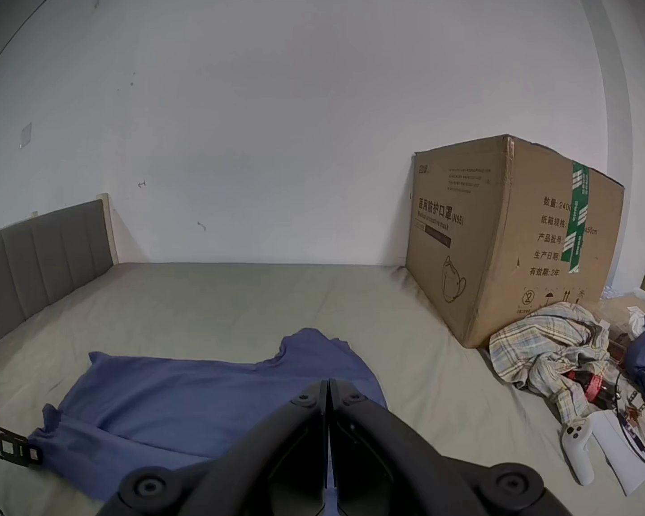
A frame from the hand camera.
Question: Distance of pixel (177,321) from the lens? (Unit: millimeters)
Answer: 623 mm

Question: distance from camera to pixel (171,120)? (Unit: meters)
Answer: 0.937 m

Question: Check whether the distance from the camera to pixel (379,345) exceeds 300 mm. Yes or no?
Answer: yes

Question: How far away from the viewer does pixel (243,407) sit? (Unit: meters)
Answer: 0.373 m

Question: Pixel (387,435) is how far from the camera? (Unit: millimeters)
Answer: 61 mm

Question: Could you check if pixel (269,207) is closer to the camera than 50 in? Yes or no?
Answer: yes

